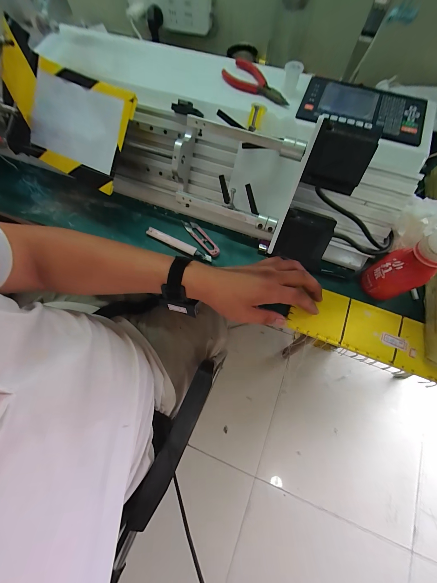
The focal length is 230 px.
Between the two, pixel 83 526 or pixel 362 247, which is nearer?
pixel 83 526

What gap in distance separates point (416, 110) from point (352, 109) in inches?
3.54

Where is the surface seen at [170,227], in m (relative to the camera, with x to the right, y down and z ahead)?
(-0.091, -0.122, 0.437)

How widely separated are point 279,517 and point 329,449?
0.316 m

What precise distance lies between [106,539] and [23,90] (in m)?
0.608

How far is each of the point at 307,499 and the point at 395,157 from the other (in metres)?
1.177

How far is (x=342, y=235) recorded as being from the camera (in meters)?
0.354

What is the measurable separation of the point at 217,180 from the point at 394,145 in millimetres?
252

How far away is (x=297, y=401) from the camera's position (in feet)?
3.304

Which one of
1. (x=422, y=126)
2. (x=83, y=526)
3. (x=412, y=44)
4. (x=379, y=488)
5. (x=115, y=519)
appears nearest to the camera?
(x=83, y=526)

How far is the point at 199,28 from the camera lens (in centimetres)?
56.2

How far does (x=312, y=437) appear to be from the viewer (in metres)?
0.972

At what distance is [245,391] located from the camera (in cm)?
103.1

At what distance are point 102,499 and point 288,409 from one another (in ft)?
3.061

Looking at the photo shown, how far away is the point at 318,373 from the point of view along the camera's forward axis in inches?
42.34

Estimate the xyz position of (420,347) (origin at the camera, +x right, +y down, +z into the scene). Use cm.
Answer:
(30.7, 8.5, 34.7)

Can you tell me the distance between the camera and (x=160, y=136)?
37.1 centimetres

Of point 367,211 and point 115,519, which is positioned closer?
point 115,519

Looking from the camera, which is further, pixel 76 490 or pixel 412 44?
pixel 412 44

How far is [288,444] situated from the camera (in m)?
0.974

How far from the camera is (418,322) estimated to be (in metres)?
0.360

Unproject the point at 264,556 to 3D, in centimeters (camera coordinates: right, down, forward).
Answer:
(15.7, 91.0, 78.8)

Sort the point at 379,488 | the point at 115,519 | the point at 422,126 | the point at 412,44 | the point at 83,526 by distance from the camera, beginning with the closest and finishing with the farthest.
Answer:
the point at 83,526 → the point at 115,519 → the point at 422,126 → the point at 412,44 → the point at 379,488
